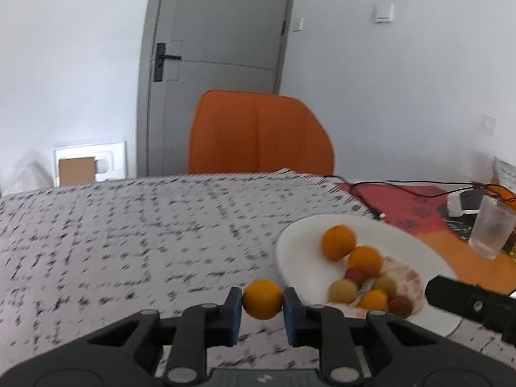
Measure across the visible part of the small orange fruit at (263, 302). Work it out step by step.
True size ≈ 2.1 cm
Edge pixels: (263, 279), (263, 320)
Size in the image = 320 − 279 = 41 px
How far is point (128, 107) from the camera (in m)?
1.333
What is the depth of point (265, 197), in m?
0.433
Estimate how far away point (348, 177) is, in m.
1.194
